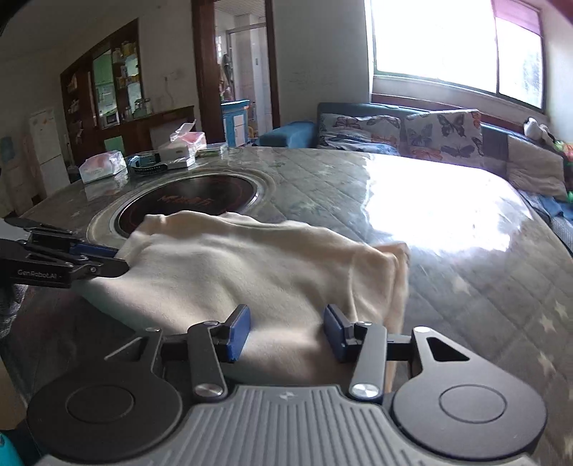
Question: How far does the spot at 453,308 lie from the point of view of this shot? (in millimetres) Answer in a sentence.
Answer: From where the picture was taken, the spot at 453,308 is about 177 millimetres away.

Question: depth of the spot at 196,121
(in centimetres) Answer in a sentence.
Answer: Measured from the camera, the spot at 196,121 is 240.5 centimetres away.

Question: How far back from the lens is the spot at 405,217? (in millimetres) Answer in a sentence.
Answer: From the viewpoint of this photo, the spot at 405,217 is 301 millimetres away.

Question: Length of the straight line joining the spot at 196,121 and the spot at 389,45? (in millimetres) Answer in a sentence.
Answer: The real-world distance between the spot at 196,121 and the spot at 389,45 is approximately 2163 millimetres.

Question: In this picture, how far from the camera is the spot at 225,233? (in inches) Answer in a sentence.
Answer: Relative to the camera, the spot at 225,233 sits at a depth of 8.7 inches.

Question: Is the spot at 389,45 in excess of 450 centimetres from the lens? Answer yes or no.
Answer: No

